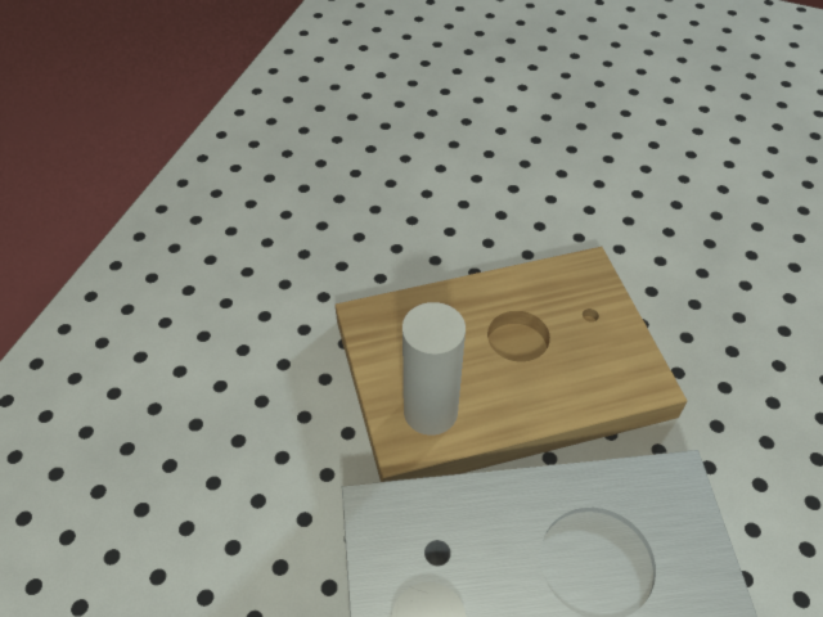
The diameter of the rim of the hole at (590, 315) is 8 mm.
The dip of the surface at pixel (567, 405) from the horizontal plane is 0 degrees.
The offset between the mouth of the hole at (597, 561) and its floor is 4 mm.
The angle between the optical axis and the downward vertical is 37 degrees.
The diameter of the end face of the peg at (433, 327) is 25 mm.
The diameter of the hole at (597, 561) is 45 mm.
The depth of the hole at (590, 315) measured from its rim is 6 mm.
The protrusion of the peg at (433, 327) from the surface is 66 mm.
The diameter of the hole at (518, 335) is 31 mm.
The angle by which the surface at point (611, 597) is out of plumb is 90 degrees.
